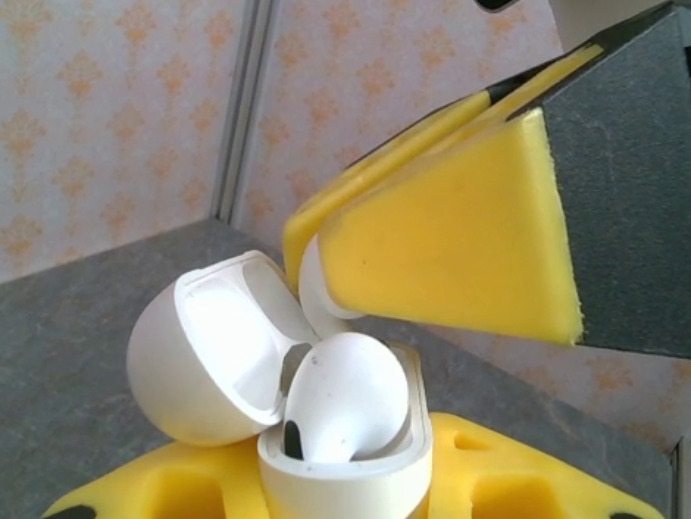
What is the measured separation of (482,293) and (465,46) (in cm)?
69.5

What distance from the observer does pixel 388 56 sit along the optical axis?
2.509 feet

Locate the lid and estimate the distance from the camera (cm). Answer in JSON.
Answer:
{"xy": [210, 349], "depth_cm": 6.9}

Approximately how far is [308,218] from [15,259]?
0.68 m

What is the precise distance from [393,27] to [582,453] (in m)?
0.56

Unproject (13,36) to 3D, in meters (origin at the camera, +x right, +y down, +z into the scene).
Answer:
(-0.331, -0.223, 0.560)

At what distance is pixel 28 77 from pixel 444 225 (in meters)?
0.64

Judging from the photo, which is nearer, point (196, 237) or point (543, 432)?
point (543, 432)

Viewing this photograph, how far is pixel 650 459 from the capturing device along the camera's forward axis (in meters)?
0.66

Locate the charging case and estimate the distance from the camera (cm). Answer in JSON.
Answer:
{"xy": [347, 518], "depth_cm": 6.3}

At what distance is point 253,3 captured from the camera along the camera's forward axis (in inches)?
31.89

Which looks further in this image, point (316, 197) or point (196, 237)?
point (196, 237)

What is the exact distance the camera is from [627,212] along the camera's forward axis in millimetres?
87

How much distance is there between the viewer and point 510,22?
67.9cm

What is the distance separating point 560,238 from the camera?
8.2 cm

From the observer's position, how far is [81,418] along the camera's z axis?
1.660 feet

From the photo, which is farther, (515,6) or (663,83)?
(515,6)

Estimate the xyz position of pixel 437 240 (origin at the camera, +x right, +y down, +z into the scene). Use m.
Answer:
(0.014, -0.003, 0.087)

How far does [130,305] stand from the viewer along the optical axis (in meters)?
0.67
